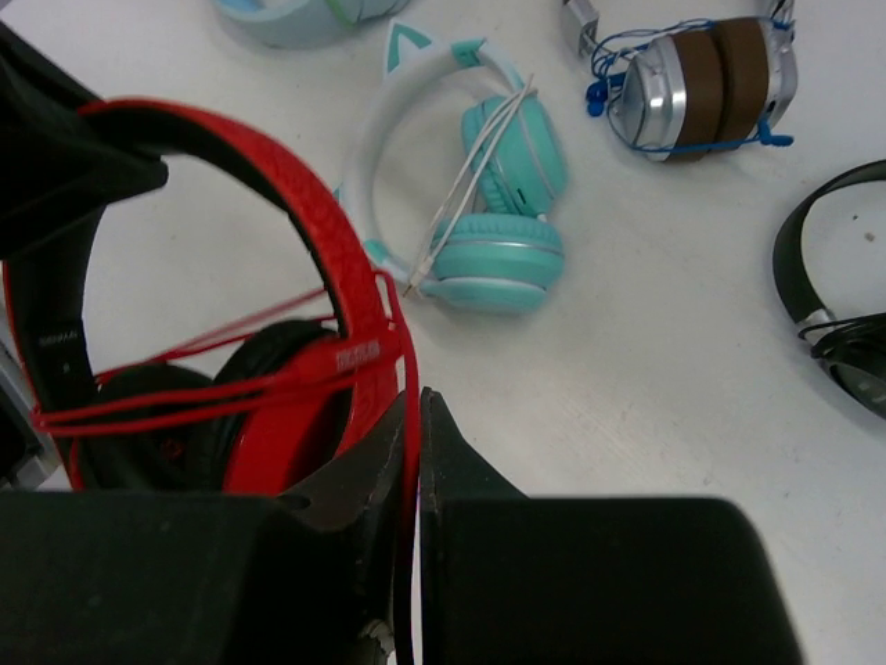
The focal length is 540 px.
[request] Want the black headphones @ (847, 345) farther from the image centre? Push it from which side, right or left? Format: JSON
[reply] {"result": "left"}
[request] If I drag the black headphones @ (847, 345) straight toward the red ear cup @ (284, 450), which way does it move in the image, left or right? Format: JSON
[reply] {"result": "left"}
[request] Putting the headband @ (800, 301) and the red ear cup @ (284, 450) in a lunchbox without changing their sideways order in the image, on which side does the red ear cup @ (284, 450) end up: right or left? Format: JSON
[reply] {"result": "left"}
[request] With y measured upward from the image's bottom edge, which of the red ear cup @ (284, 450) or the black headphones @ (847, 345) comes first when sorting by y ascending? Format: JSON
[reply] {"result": "the red ear cup"}
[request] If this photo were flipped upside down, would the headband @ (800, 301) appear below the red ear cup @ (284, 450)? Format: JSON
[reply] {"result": "yes"}
